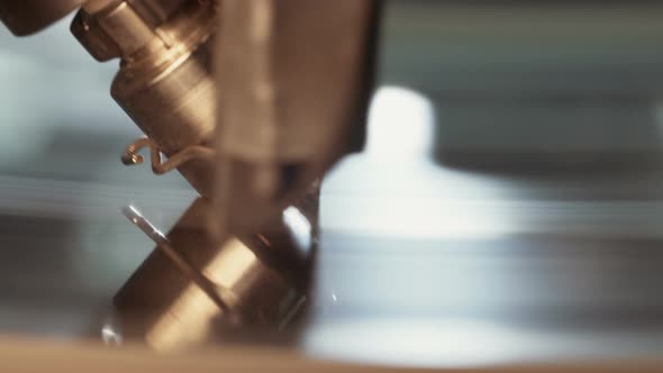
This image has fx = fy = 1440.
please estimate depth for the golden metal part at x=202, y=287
Somewhere near 18 cm.
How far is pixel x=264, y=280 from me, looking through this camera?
The camera is 19 cm from pixel x=264, y=280.
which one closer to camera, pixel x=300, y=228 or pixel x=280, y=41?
Should be pixel x=280, y=41.
